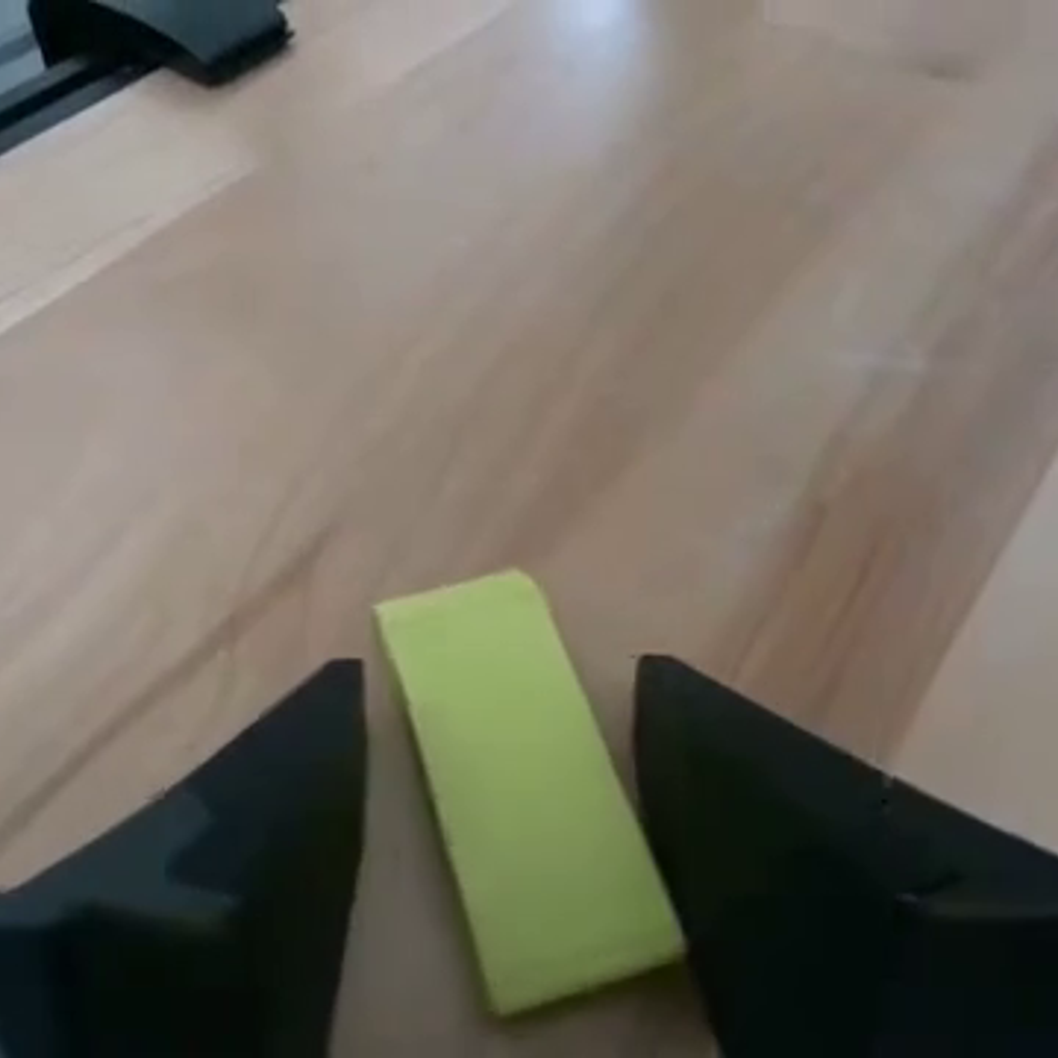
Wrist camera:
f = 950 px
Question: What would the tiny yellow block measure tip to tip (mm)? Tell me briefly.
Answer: Around 42 millimeters, longest side.

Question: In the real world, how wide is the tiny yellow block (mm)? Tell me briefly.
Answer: Roughly 19 millimeters.

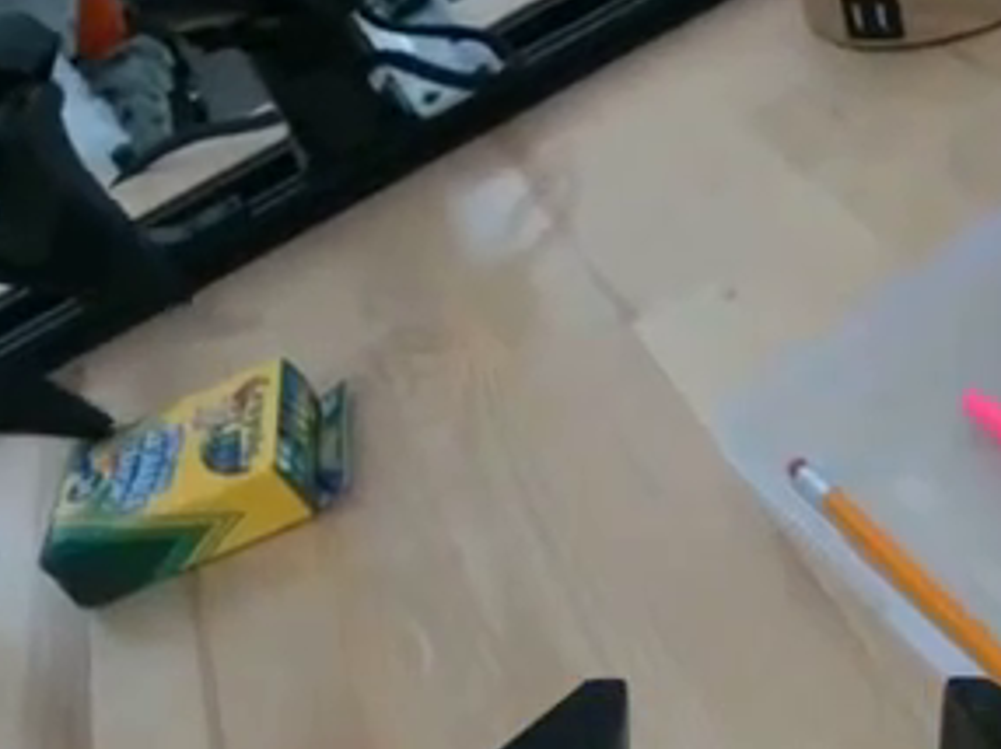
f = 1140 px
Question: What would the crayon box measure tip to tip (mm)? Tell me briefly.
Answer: Around 120 millimeters, longest side.

